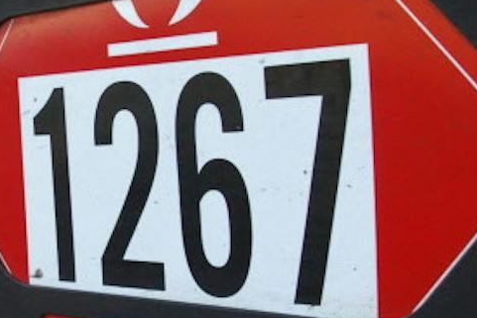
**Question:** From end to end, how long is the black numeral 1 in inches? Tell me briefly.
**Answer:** Along its longest axis, the black numeral 1 measures 3 inches.

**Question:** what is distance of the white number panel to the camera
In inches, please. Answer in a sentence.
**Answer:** The z-distance from the camera to the white number panel is 33 inches.

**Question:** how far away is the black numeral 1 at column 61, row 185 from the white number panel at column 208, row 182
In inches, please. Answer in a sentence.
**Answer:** The vector from the white number panel at column 208, row 182 to the black numeral 1 at column 61, row 185 has a length of 4 inches.

